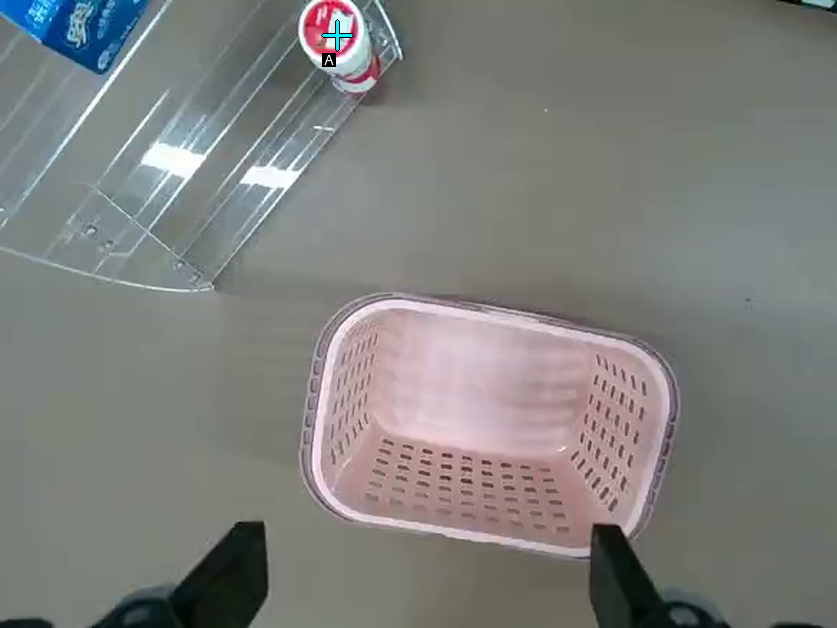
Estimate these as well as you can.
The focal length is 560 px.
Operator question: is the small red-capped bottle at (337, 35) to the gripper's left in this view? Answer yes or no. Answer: yes
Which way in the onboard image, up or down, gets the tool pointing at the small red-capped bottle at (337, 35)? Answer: up
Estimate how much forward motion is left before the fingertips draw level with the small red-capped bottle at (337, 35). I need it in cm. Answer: 32.4 cm
